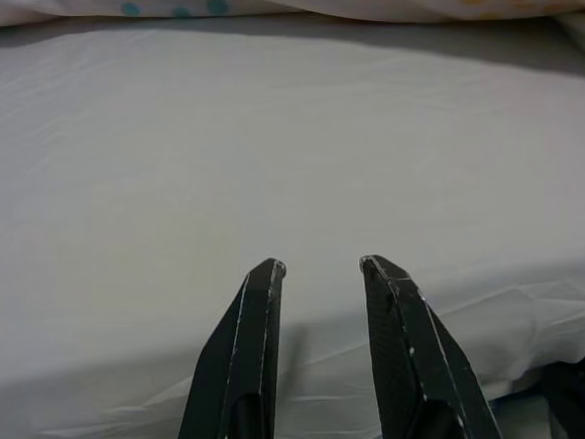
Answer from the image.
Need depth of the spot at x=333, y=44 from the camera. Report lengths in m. 0.311 m.
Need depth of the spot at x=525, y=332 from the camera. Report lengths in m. 0.200 m.
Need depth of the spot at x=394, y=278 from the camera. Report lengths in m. 0.089 m.
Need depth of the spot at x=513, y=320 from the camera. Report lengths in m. 0.198 m.
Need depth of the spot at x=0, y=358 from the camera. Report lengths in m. 0.192 m.
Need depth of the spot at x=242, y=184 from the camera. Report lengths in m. 0.238 m.
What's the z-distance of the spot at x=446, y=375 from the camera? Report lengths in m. 0.067 m, roughly.
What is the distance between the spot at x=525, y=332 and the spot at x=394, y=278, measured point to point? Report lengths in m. Approximately 0.150 m.
